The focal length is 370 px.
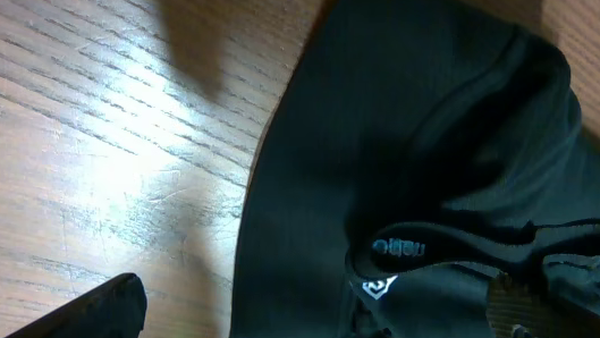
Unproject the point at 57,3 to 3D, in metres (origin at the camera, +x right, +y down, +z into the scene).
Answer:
(-0.079, -0.054, 0.121)

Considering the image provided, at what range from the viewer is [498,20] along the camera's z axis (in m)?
0.127

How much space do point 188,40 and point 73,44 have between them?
0.038 m

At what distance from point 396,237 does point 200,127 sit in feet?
0.297

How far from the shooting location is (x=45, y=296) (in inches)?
7.35

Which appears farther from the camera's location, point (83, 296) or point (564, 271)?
point (564, 271)

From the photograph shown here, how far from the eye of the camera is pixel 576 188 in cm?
16.1

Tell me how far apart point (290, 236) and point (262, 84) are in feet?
0.251

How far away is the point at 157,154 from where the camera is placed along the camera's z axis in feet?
0.505

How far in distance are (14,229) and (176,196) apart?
70 mm

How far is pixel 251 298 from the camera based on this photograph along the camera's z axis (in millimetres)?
196

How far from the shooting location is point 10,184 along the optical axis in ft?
0.501

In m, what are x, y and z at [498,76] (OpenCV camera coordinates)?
(0.073, -0.034, 0.131)

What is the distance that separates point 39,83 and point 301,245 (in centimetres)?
12.7

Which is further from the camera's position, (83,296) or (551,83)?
(551,83)

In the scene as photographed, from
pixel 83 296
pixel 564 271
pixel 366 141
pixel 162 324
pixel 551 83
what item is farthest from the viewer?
pixel 162 324

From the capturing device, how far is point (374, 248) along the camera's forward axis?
146mm

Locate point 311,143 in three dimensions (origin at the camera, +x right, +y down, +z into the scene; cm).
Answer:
(0.5, -1.1, 15.7)

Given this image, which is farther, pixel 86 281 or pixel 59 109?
pixel 86 281

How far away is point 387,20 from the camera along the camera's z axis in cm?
13.0

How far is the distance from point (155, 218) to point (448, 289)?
14.5 cm

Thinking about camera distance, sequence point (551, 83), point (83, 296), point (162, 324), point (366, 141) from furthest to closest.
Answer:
point (162, 324) > point (366, 141) > point (551, 83) > point (83, 296)

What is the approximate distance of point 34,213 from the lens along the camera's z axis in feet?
0.528
